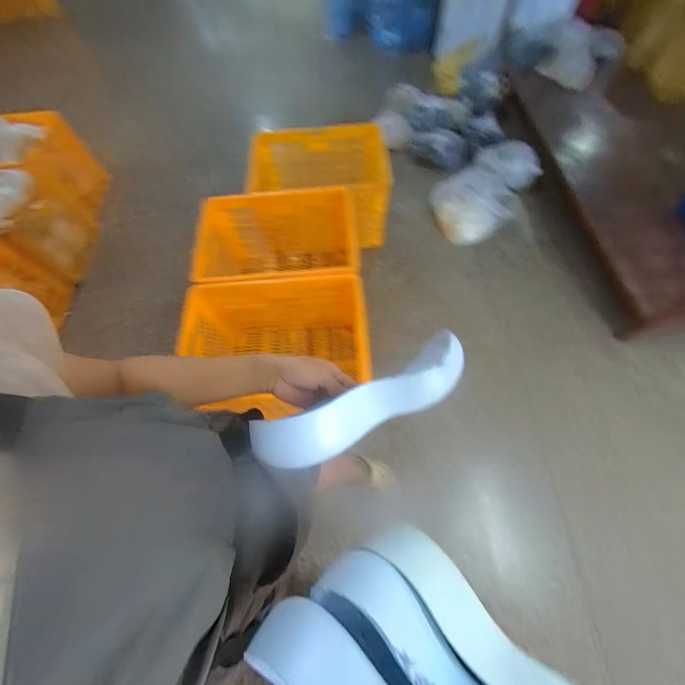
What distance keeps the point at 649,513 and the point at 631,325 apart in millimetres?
847

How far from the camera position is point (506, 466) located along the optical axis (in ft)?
4.144

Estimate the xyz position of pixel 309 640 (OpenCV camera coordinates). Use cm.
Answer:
(-2.7, 24.6, 24.1)

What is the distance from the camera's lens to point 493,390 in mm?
1389

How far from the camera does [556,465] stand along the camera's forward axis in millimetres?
1247

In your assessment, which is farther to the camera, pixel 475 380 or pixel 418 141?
pixel 418 141

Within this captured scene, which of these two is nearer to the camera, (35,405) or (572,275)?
(35,405)

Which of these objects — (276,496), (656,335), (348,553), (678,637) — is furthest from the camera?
(656,335)

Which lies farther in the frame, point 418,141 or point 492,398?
point 418,141

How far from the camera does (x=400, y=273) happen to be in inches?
61.22

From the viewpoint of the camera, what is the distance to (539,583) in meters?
1.072

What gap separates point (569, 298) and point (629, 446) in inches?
28.34

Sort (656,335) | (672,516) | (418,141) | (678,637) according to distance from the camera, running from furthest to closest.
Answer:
(418,141)
(656,335)
(672,516)
(678,637)

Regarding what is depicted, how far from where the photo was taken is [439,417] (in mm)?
1291

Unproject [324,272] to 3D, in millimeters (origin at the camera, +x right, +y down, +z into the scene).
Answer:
(-70, -273, 1140)

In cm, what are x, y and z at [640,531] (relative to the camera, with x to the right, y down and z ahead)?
(124.9, 79.3, 122.3)

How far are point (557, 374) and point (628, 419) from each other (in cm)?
32.2

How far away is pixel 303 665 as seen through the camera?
0.747 feet

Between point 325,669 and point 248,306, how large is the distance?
3.973ft

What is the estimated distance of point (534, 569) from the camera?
1098 mm

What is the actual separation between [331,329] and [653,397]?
149.4 centimetres

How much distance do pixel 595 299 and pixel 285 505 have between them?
5.993 feet

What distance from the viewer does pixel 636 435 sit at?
4.168 ft
